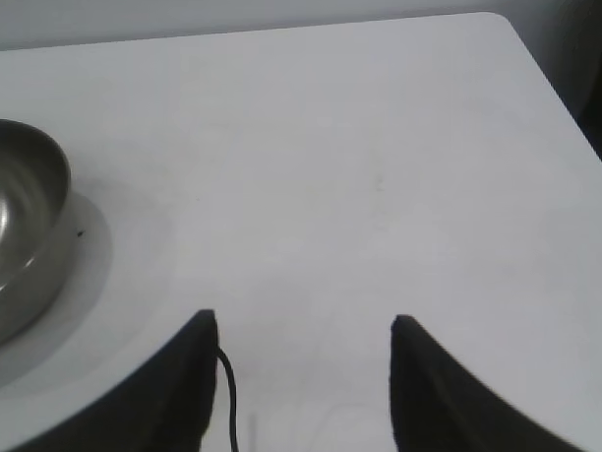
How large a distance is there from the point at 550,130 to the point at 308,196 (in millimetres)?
259

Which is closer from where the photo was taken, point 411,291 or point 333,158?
point 411,291

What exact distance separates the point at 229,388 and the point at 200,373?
28.2 centimetres

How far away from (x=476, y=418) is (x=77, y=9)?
76.3 cm

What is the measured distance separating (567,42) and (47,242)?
0.737 metres

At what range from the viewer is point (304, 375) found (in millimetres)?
369

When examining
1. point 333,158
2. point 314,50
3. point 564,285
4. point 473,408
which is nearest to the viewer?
point 473,408

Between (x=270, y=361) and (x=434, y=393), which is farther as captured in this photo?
(x=270, y=361)

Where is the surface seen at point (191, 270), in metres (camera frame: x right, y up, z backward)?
(-0.095, -0.038, -0.438)

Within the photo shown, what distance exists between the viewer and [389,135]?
0.530 metres

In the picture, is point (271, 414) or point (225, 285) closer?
point (271, 414)

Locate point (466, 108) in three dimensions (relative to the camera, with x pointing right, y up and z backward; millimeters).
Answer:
(181, 128, -548)

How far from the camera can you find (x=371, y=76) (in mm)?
601

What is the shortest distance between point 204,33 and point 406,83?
0.309 meters

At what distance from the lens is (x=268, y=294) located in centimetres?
41.6

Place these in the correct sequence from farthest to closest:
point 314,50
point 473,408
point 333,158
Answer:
point 314,50
point 333,158
point 473,408

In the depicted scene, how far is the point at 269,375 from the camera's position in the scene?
371 millimetres

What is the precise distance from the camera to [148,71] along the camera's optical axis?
646 millimetres

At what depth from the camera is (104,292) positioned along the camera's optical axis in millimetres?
431

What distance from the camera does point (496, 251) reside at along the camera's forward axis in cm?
42.4

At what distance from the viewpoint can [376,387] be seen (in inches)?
14.13

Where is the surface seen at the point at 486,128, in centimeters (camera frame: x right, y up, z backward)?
(19.3, 10.2, -52.4)

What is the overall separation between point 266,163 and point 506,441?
18.08 inches
